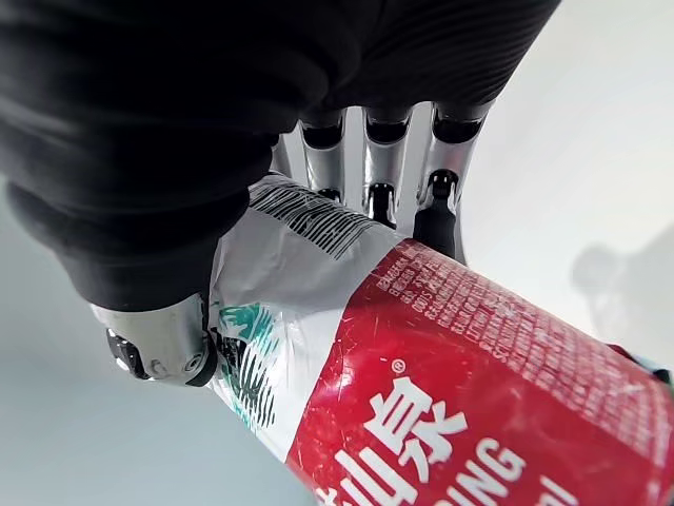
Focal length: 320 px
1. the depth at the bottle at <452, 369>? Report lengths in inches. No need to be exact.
3
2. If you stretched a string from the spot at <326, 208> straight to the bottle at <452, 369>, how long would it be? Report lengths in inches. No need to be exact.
2
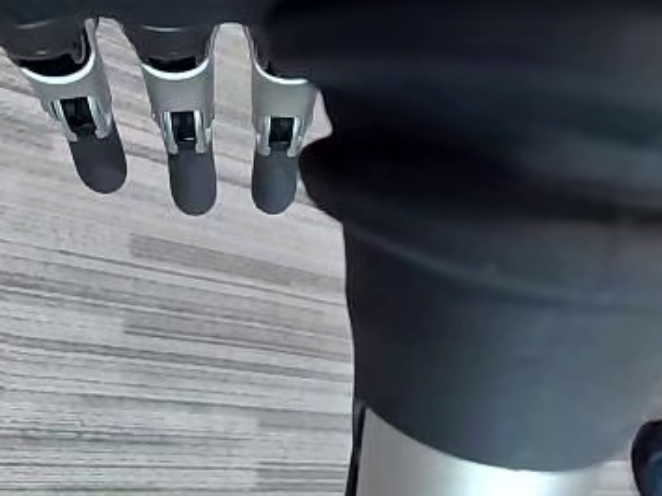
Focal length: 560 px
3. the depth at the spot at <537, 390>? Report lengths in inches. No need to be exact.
3
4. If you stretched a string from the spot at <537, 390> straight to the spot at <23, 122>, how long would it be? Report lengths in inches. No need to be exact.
24
